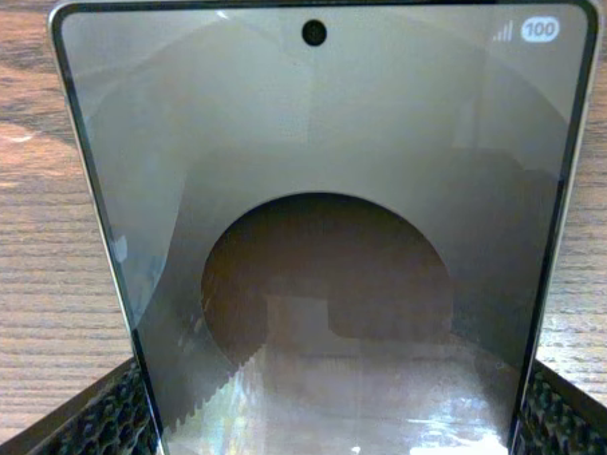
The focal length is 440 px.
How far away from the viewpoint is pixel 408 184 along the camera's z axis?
0.081 m

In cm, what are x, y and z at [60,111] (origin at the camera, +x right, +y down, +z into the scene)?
(-5.1, -2.5, 9.7)

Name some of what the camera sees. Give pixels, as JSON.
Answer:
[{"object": "phone", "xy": [318, 189]}]

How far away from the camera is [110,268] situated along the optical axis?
11.0 centimetres

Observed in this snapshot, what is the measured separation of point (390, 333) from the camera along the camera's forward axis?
0.314ft

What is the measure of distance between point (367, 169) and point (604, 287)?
6.3 cm

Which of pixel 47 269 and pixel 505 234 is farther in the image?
pixel 47 269

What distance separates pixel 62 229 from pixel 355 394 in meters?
0.079

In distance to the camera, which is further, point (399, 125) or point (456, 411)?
point (456, 411)

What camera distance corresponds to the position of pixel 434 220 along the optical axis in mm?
84

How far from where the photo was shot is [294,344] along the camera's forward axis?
100 millimetres

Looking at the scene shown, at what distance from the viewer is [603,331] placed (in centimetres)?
9.7

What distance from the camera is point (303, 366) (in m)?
0.102

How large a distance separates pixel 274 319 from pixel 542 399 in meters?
0.056

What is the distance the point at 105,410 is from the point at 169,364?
31 millimetres

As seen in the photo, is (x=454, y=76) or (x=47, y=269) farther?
(x=47, y=269)

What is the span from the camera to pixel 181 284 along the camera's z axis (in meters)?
0.098

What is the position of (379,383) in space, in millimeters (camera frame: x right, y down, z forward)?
(18, 37, 101)
